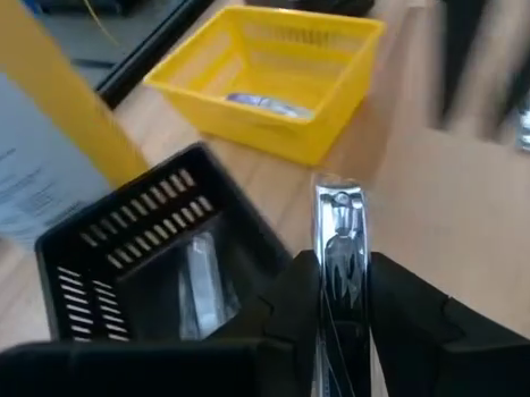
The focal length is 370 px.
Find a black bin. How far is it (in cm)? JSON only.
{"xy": [148, 272], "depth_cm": 24.1}
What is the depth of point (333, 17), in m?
0.28
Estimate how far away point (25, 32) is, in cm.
17.8
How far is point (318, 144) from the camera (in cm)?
24.9
